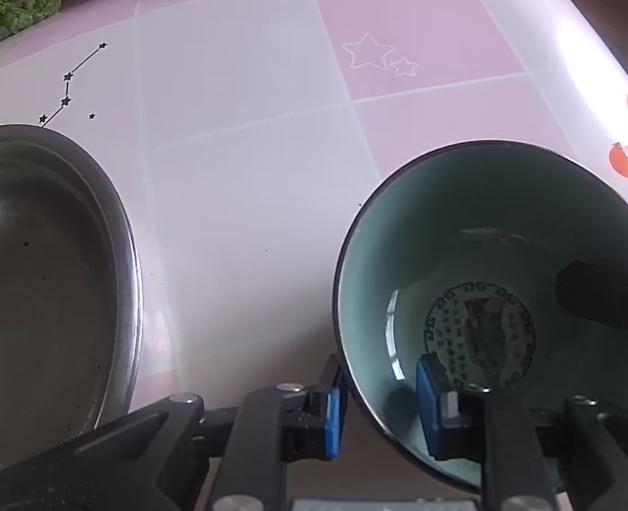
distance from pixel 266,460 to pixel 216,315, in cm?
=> 12.1 centimeters
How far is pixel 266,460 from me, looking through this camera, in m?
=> 0.074 meters
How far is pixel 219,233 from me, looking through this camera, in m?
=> 0.203 meters
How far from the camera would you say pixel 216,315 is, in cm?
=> 19.1 centimeters
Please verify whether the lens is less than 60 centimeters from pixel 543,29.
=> yep
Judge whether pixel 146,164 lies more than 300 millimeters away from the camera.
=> nope
